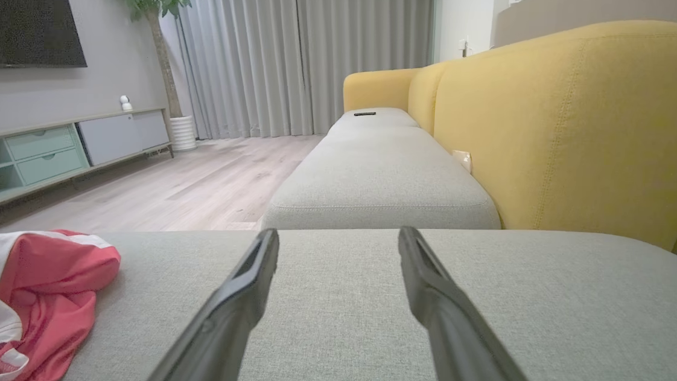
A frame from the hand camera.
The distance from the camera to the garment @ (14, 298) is 26.1 cm.
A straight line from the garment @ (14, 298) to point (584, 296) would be 57.0 cm long.
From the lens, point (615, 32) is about 49.6 cm away.
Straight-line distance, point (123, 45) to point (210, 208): 234.0 cm.
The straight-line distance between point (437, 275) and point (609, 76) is 61.4 cm.
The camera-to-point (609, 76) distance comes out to 48.7 cm.
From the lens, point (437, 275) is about 8.4 cm away.
